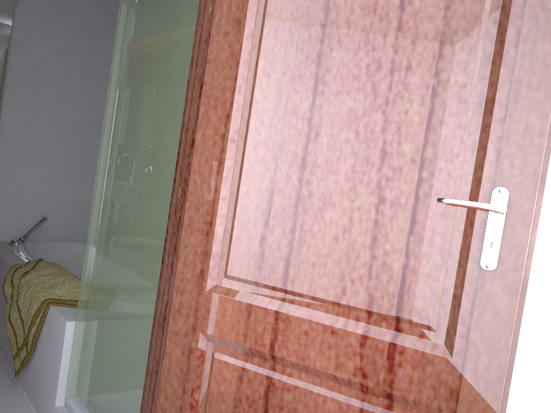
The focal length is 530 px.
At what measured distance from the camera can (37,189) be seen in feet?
11.5

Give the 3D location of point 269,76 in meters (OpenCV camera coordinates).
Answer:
(-0.01, -0.27, 1.08)

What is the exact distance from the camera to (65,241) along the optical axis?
140 inches

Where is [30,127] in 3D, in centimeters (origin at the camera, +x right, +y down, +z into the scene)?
(-161, -52, 343)

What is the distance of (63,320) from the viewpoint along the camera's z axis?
1.99 metres

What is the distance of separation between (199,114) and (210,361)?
0.53 m

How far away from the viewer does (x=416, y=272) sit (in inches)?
36.8

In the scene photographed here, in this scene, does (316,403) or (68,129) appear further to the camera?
(68,129)

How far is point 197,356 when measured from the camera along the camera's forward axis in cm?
113

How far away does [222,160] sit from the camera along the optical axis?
1.12 metres

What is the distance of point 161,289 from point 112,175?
80cm

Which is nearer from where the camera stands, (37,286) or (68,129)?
(37,286)

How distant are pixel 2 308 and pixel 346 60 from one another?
99.6 inches

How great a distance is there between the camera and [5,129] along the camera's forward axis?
11.0 ft

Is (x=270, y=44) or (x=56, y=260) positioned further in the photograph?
(x=56, y=260)

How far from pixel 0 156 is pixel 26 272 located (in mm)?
1177

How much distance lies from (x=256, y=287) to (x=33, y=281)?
1.66 m

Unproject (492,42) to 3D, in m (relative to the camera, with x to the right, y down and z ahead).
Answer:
(0.37, -0.28, 0.89)

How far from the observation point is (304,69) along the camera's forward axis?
3.42 feet

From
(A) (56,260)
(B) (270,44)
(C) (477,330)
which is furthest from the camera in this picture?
(A) (56,260)

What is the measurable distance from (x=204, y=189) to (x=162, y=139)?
54 centimetres

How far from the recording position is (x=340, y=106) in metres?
1.01

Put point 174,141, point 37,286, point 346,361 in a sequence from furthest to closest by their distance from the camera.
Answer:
point 37,286 → point 174,141 → point 346,361
